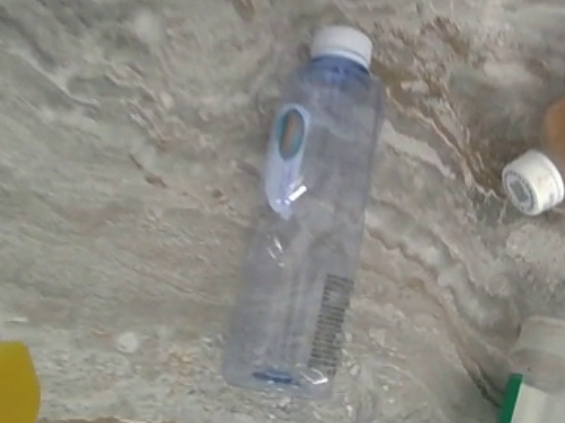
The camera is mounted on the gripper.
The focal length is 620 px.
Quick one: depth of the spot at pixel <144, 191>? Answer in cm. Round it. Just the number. 33
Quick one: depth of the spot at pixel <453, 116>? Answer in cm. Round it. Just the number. 35
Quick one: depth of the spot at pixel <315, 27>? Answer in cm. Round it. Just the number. 36
